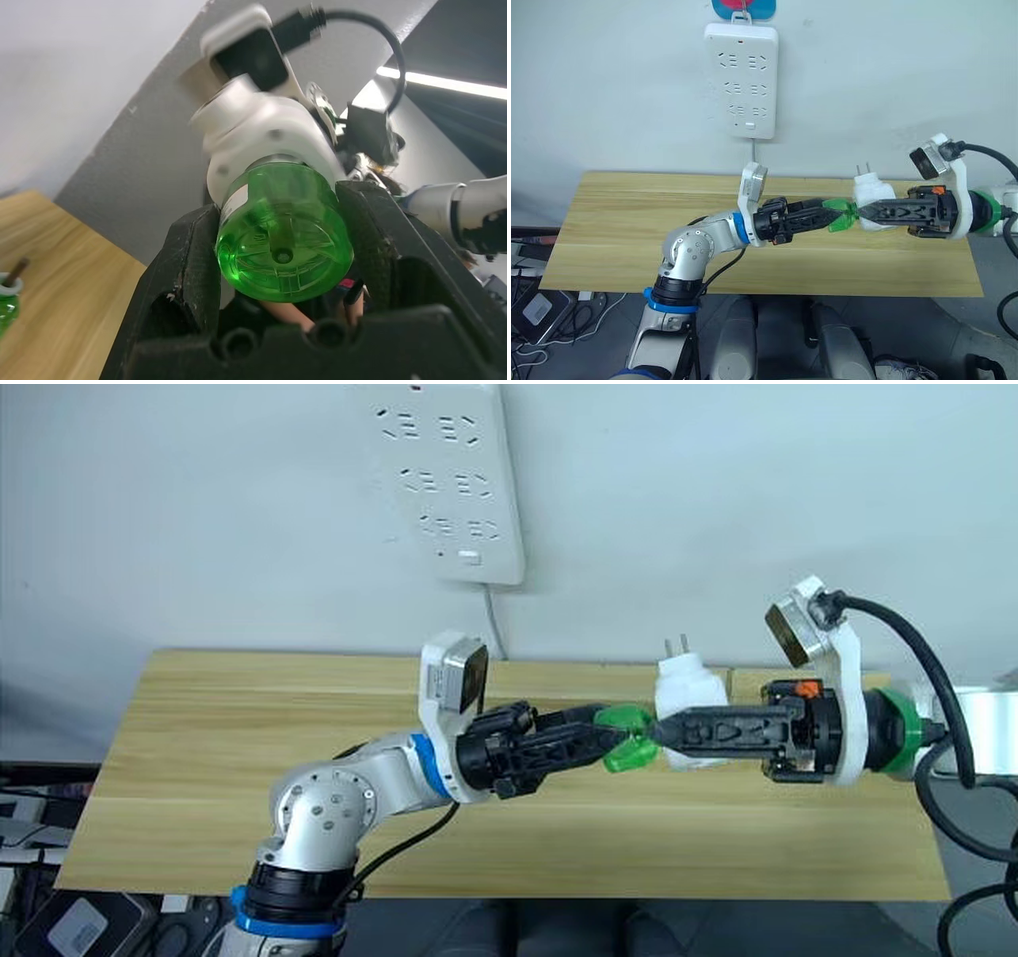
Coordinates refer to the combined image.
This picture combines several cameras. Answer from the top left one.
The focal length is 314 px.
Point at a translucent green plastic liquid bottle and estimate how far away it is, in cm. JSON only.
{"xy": [283, 232], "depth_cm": 9.6}
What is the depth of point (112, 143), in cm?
65.5
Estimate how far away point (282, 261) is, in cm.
9.9
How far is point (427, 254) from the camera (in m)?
0.063
